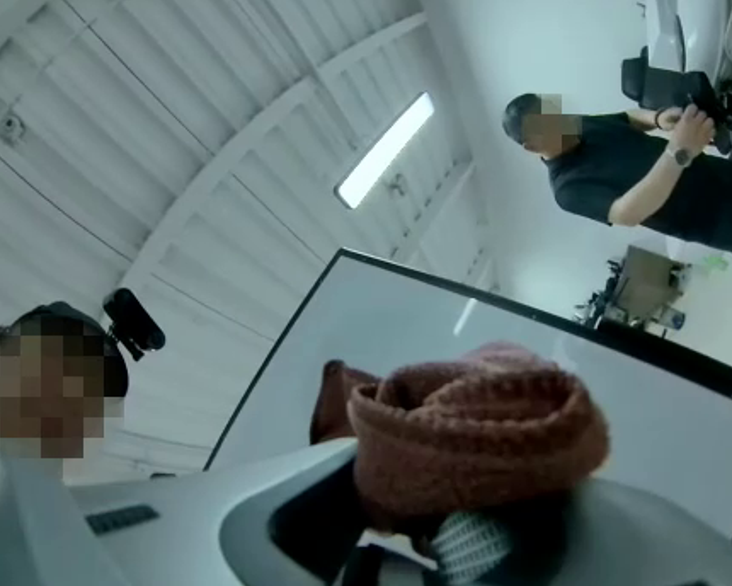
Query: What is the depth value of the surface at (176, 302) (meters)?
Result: Approx. 1.384 m
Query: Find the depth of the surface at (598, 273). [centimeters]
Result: Approx. 275.6 cm
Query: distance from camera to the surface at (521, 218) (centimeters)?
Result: Approx. 305.5 cm
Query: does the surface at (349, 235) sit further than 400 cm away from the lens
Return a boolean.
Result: False
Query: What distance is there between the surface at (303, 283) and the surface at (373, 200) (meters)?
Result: Approx. 0.957 m
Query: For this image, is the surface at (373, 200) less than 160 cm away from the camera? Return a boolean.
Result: False
